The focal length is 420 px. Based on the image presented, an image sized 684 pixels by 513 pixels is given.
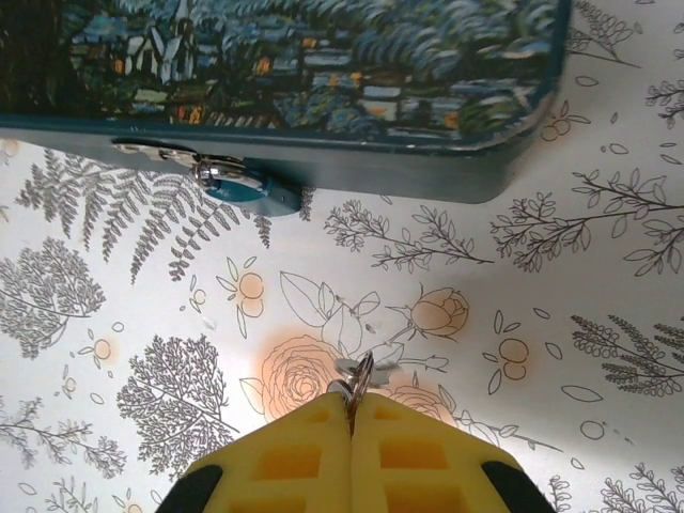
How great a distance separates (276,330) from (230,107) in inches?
3.84

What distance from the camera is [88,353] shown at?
18.8 centimetres

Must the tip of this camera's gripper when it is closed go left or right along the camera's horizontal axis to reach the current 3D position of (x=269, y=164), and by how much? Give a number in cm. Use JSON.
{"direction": "left", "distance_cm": 2.3}

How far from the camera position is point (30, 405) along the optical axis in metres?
0.20

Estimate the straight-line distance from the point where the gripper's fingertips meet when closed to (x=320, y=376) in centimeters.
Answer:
6.3

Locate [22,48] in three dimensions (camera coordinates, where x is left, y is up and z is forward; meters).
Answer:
(0.078, 0.050, 0.100)

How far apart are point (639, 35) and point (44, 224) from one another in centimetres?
25.1

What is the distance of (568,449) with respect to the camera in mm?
129

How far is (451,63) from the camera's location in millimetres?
69

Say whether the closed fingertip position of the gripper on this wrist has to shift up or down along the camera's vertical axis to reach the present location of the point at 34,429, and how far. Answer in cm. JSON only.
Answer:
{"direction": "down", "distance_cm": 4.7}

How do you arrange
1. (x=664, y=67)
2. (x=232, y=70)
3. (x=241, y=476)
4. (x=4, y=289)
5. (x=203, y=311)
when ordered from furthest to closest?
(x=4, y=289), (x=203, y=311), (x=664, y=67), (x=232, y=70), (x=241, y=476)

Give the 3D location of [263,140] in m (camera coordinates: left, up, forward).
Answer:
(0.016, 0.022, 0.080)

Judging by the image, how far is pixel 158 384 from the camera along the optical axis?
176 millimetres

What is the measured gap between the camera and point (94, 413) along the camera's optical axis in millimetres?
187

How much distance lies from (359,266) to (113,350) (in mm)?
119

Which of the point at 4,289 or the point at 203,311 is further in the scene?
the point at 4,289

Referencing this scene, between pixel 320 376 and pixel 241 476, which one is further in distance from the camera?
pixel 320 376

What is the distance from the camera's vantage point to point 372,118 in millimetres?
73

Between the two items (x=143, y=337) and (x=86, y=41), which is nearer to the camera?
(x=86, y=41)

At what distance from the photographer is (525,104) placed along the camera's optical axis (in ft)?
0.22

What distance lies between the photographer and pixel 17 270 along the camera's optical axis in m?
0.20

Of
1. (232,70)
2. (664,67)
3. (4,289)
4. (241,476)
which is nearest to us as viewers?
(241,476)

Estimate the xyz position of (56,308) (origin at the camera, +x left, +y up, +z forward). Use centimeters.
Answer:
(13.6, -2.5, 19.5)

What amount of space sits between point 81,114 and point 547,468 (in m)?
0.16

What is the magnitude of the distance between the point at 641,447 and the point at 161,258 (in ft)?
0.60

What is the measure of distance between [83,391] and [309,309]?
11.9cm

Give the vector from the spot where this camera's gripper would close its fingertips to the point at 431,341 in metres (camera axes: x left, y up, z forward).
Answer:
(-0.028, 0.007, 0.049)
